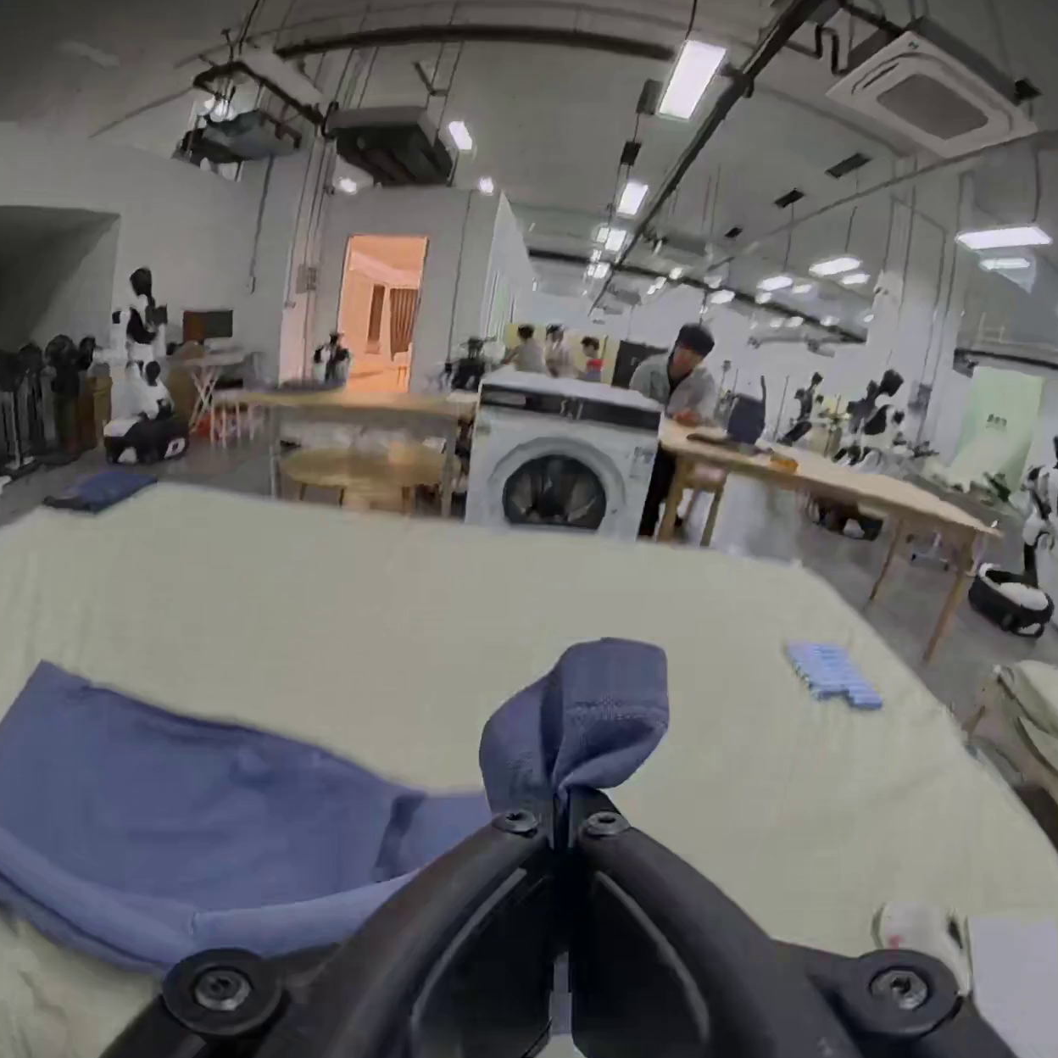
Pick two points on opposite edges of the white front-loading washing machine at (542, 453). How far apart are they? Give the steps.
Physical size ≈ 57.3 cm
Edge pixels: (473, 444), (651, 468)
Size in the image = sqrt((651 - 473)^2 + (468 - 444)^2) = 180 px
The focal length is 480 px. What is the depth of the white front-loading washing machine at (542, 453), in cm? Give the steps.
Depth = focal length * physical size / size in the image = 480 * 57.3 / 180 = 152.8 cm
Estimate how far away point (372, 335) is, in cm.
563.2
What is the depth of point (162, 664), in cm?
47.2
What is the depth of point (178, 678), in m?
0.461
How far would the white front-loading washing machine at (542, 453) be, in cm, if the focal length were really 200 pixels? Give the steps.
Depth = focal length * physical size / size in the image = 200 * 57.3 / 180 = 63.7 cm
